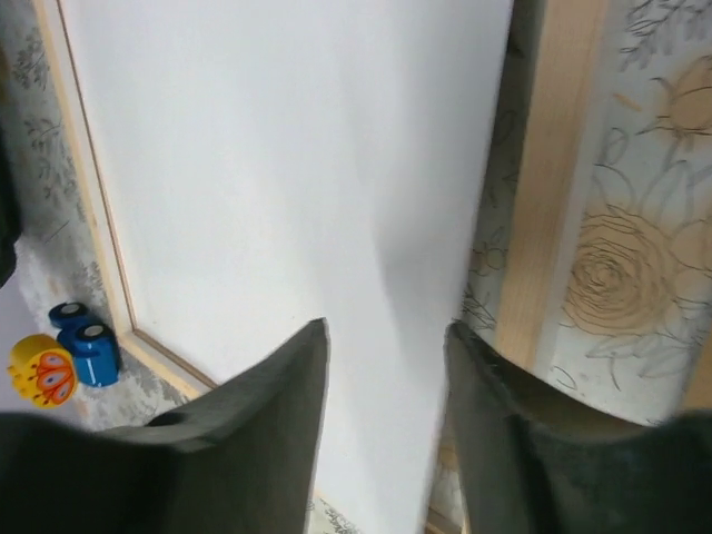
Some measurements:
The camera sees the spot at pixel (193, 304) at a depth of 34.1 cm.
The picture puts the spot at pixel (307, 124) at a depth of 21.1 cm.
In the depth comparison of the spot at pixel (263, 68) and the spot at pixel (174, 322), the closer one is the spot at pixel (263, 68).
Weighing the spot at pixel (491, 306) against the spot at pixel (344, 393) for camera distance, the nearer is the spot at pixel (491, 306).
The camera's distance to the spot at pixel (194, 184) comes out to 28.8 cm.
